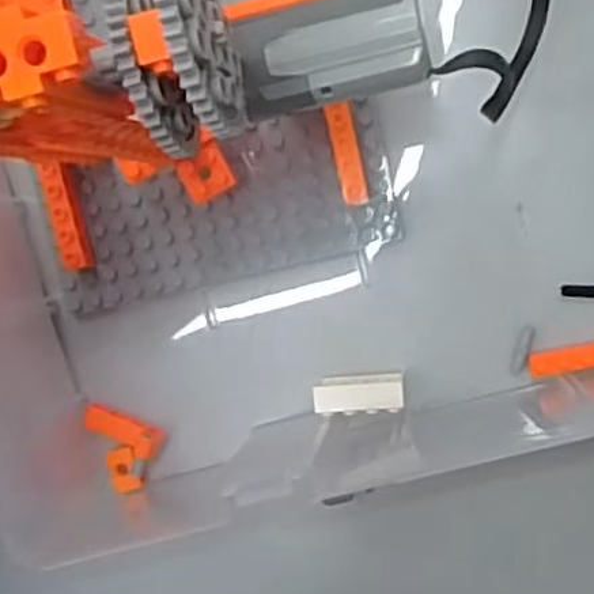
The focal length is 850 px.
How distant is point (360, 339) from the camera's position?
1.015ft

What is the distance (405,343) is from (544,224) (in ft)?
0.21

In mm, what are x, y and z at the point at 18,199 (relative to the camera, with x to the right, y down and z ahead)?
(-101, -35, 322)

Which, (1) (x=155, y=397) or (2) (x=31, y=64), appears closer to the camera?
(2) (x=31, y=64)

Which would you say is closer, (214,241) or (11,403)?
(11,403)

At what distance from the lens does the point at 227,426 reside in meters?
0.32

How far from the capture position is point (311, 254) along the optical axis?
0.30 m

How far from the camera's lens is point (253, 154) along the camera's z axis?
1.006 feet

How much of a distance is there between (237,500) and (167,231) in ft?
0.35

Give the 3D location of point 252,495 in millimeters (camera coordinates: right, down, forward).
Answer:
(-13, 59, 254)

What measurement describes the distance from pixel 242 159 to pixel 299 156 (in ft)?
0.07

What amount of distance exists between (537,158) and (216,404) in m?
0.15

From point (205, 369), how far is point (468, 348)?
0.10 metres

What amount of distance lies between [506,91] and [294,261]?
0.307ft

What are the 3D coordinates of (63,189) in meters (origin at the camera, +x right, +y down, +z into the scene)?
(-0.081, -0.037, 0.307)

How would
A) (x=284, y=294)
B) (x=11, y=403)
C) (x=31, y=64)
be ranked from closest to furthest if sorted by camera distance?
1. (x=31, y=64)
2. (x=11, y=403)
3. (x=284, y=294)

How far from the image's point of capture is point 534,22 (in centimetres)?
26.7

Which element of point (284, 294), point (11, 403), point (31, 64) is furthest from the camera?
point (284, 294)

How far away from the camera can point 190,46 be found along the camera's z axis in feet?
0.54

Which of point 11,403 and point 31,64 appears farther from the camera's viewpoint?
point 11,403

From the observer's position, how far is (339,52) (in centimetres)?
20.7

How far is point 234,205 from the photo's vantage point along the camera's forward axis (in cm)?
30.8

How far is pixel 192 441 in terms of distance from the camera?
0.32 meters
